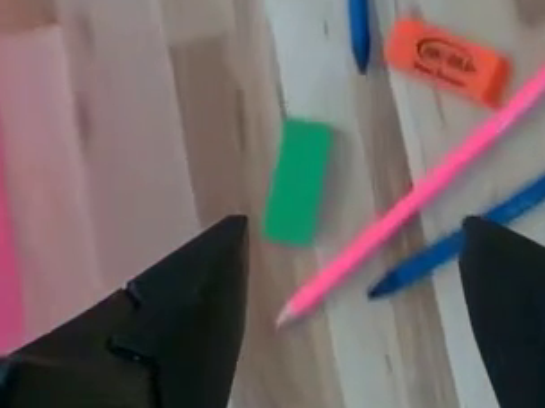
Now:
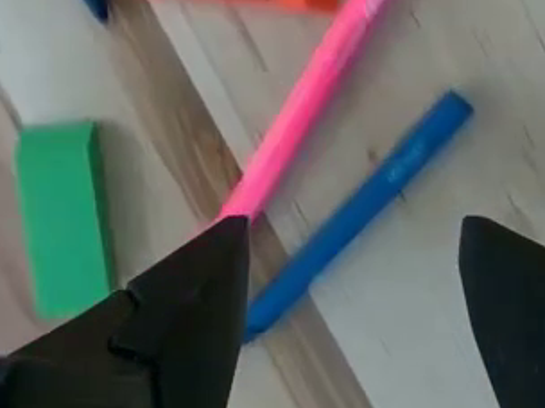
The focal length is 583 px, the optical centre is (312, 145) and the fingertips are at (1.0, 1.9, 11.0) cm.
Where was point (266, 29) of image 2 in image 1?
[452, 106]
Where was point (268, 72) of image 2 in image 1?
[446, 130]
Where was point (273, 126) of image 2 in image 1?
[441, 162]
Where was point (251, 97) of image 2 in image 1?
[432, 142]
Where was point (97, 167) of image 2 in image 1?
[328, 154]
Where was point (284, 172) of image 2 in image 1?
[440, 192]
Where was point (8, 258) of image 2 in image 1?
[248, 196]
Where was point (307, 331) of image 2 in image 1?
[423, 297]
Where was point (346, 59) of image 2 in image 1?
[495, 137]
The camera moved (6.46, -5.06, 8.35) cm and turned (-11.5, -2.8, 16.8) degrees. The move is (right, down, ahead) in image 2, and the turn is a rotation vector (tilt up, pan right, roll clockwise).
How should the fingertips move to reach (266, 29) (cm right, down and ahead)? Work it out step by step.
Match in image 1: (452, 106)
Lens distortion: small
Without the rotation = (452, 106) rotated by (11.5, 2.8, -16.8) degrees = (453, -60)
Disparity in x = 453 − 266 = 187 px
Pixels from centre = 453 − 312 = 141 px
Depth = (focal length × move right − pixels from centre × move ahead) / disparity = (583 × 6.46 − 141 × 8.35) / 187 = (3766.18 − 1177.35) / 187 = 2588.83 / 187 = 13.8 cm
Right of the camera = (x − centre x) × depth / focal length = (266 − 312) × 13.8 / 583 = -1.1 cm
Down from the camera = (y − centre y) × depth / focal length = (29 − 145) × 13.8 / 583 = -2.7 cm
From the fingertips = (right, down, depth) − fingertips = (-1.1, -2.7, 13.8) − (1.0, 1.9, 11.0) = (-2.1, -4.6, 2.8) cm
Between the fingers? no
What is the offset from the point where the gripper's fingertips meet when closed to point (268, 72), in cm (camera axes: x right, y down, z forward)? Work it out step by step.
Match in image 1: (446, 130)
Lens distortion: small
Without the rotation = (446, 130) rotated by (11.5, 2.8, -16.8) degrees = (453, -33)
Disparity in x = 453 − 268 = 185 px
Pixels from centre = 453 − 312 = 141 px
Depth = (focal length × move right − pixels from centre × move ahead) / disparity = (583 × 6.46 − 141 × 8.35) / 185 = (3766.18 − 1177.35) / 185 = 2588.83 / 185 = 14.0 cm
Right of the camera = (x − centre x) × depth / focal length = (268 − 312) × 14.0 / 583 = -1.1 cm
Down from the camera = (y − centre y) × depth / focal length = (72 − 145) × 14.0 / 583 = -1.8 cm
From the fingertips = (right, down, depth) − fingertips = (-1.1, -1.8, 14.0) − (1.0, 1.9, 11.0) = (-2.1, -3.7, 3.0) cm
Between the fingers? no
